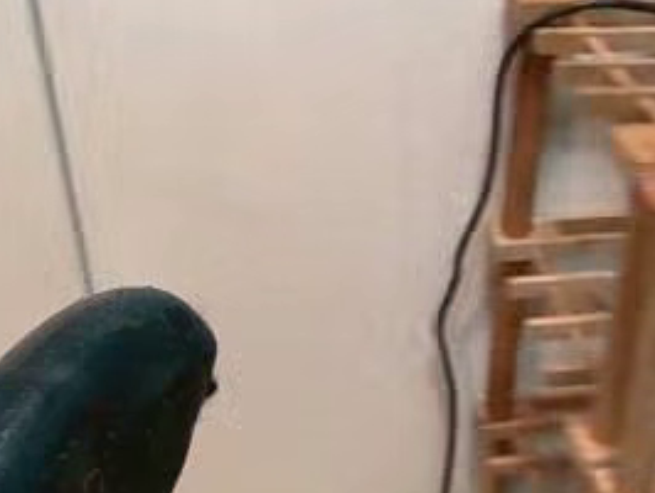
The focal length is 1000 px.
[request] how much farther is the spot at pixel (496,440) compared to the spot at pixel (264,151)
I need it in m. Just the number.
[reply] 0.130
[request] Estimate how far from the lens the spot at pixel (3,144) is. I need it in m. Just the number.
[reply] 0.652
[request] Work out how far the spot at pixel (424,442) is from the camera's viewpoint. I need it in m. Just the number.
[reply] 0.830
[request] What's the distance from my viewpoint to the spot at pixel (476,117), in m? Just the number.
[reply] 0.662
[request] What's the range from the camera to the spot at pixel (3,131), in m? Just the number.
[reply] 0.647
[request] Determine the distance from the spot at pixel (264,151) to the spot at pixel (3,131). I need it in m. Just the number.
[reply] 0.162
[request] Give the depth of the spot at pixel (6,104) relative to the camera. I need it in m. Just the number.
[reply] 0.638
